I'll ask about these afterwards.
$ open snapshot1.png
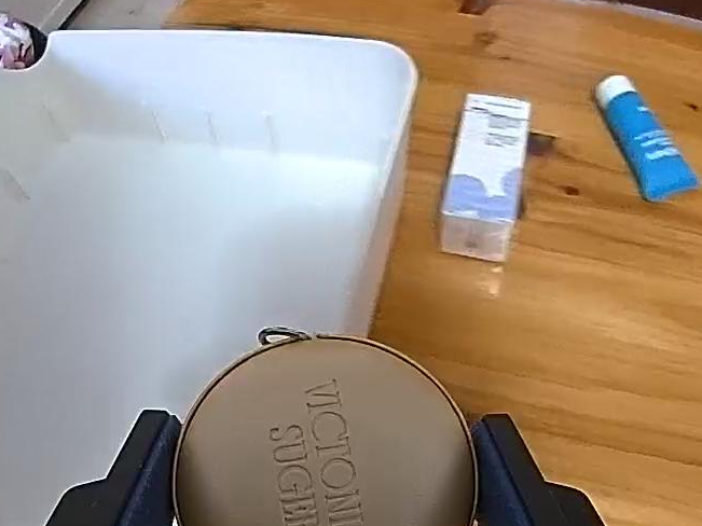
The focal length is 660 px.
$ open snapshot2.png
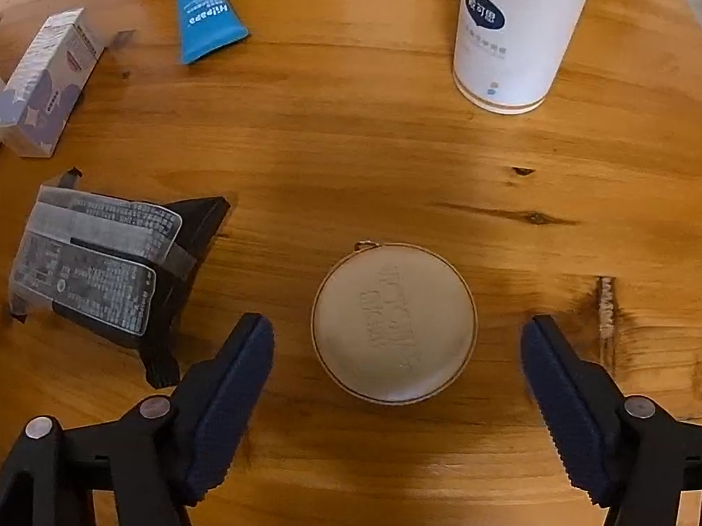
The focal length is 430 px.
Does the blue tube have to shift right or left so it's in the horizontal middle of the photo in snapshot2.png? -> right
